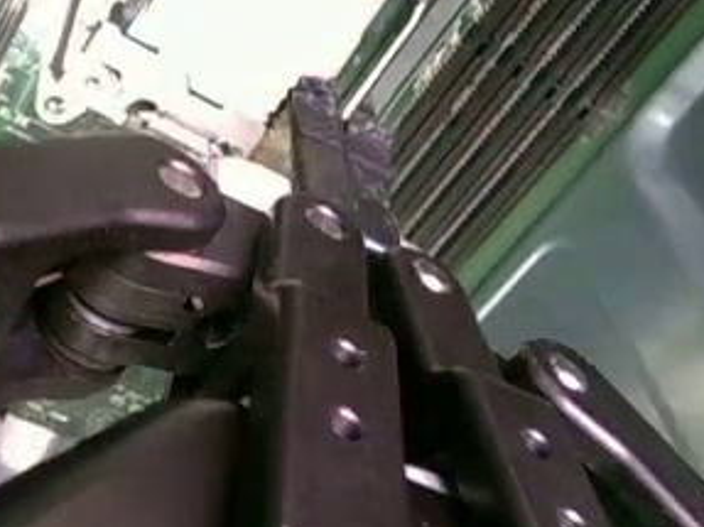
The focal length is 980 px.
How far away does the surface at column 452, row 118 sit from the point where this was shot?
0.235 m
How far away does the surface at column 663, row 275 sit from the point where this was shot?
0.212 m
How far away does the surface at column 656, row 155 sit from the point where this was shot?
0.233 m
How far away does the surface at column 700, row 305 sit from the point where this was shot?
0.200 m
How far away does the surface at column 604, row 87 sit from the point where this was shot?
0.233 m
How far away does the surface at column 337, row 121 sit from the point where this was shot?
0.158 m
